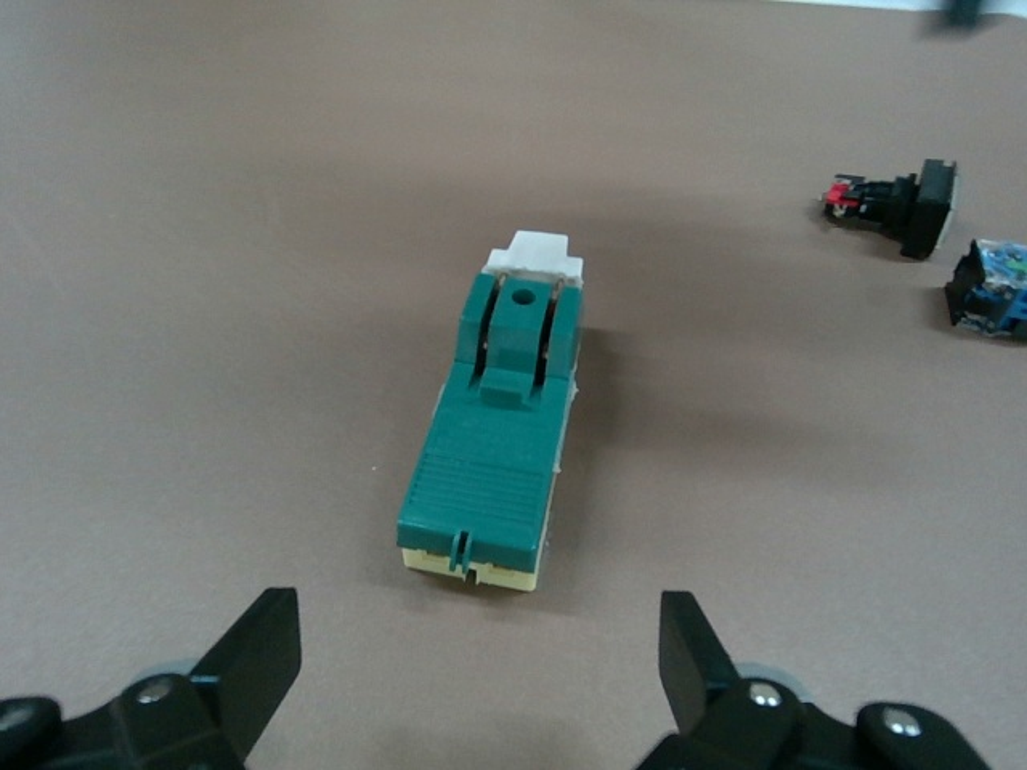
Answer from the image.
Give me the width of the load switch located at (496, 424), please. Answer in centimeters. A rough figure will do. 4 centimeters
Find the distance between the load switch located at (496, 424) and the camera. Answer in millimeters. 206 millimeters
